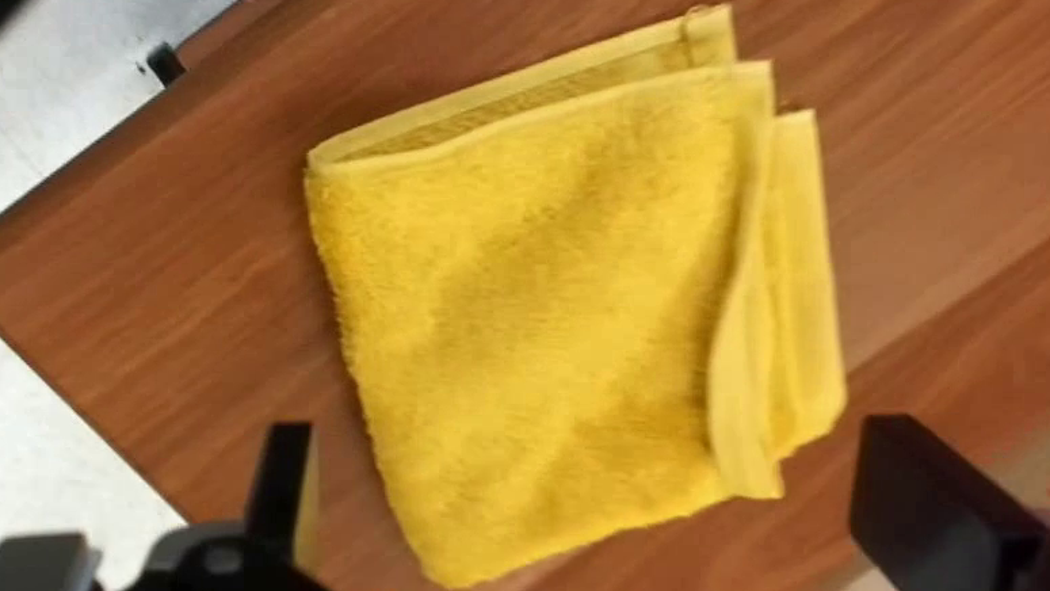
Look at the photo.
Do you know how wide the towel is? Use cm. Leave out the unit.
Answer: 17.5
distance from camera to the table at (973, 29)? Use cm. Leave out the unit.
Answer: 35.3
